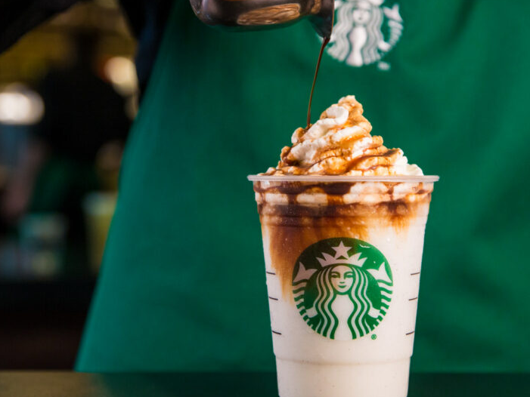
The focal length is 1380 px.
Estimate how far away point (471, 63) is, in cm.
92.2
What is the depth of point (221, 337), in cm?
88.9
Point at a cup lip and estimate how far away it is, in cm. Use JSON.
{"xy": [342, 177], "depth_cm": 67.7}
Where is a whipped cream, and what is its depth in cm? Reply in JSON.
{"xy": [341, 147], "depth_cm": 71.9}
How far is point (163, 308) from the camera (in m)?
0.90
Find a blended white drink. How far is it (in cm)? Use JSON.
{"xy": [342, 267], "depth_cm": 68.9}
